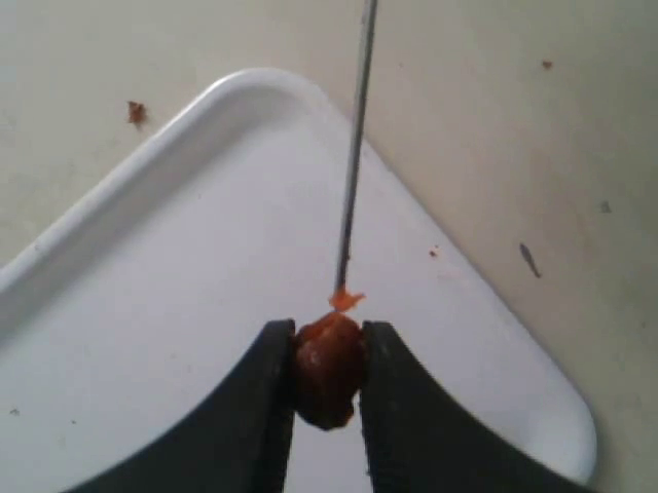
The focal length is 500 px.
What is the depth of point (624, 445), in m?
0.187
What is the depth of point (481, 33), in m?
0.181
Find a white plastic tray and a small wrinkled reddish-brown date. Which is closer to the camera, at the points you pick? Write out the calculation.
White plastic tray: pixel (134, 303), depth ≈ 19.5 cm
Small wrinkled reddish-brown date: pixel (330, 348), depth ≈ 10.8 cm
Comparison: 10.8 < 19.5
Answer: small wrinkled reddish-brown date
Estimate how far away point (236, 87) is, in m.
0.180
